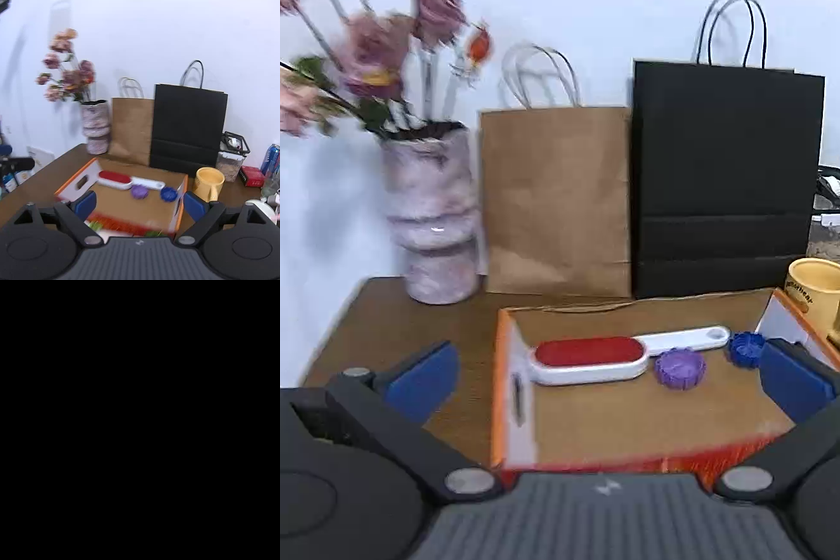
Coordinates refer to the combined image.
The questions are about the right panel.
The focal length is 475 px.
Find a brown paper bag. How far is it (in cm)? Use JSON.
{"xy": [554, 197], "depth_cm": 63.9}
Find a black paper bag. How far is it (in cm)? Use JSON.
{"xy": [728, 184], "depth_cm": 61.0}
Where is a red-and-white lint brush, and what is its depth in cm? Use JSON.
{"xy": [593, 358], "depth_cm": 49.7}
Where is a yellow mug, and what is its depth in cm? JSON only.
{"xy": [826, 298], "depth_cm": 53.9}
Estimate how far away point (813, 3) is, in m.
0.625
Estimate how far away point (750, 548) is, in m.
0.045
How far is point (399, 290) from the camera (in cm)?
66.8
